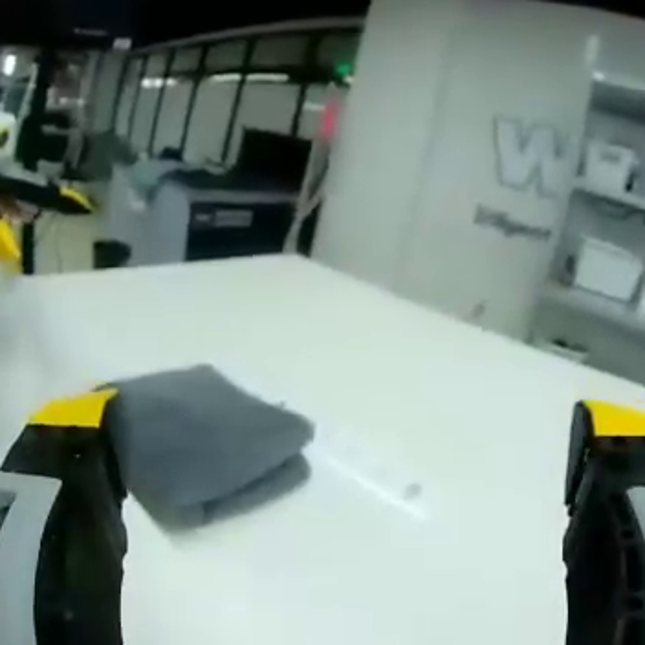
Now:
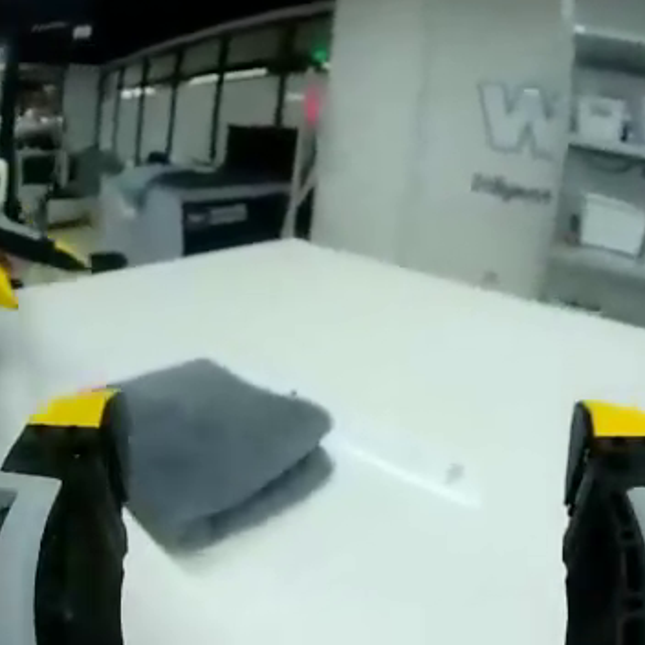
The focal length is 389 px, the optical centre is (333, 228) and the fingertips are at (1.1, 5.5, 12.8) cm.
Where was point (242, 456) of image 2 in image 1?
[234, 453]
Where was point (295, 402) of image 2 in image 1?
[283, 412]
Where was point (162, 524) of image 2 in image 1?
[161, 505]
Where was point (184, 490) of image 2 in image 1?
[182, 476]
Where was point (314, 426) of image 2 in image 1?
[296, 434]
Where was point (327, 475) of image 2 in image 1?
[304, 479]
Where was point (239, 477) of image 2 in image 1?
[230, 471]
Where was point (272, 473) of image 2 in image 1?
[258, 472]
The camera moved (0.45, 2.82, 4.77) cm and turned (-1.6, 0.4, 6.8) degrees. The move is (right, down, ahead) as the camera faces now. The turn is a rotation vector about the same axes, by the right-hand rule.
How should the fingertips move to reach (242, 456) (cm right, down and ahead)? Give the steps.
Match in image 1: (234, 453)
Lens distortion: too large to triangulate
Depth: about 27.8 cm
Right of the camera: about -7.6 cm
Down from the camera: about 19.0 cm
From the fingertips = (right, down, depth) - fingertips = (-7.6, 19.0, 27.8) - (1.1, 5.5, 12.8) = (-8.7, 13.5, 15.0) cm
Between the fingers? no
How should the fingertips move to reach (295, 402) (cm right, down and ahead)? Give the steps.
Match in image 1: (283, 412)
Lens distortion: too large to triangulate
Depth: about 33.6 cm
Right of the camera: about -3.5 cm
Down from the camera: about 16.2 cm
From the fingertips = (right, down, depth) - fingertips = (-3.5, 16.2, 33.6) - (1.1, 5.5, 12.8) = (-4.6, 10.7, 20.8) cm
Between the fingers? no
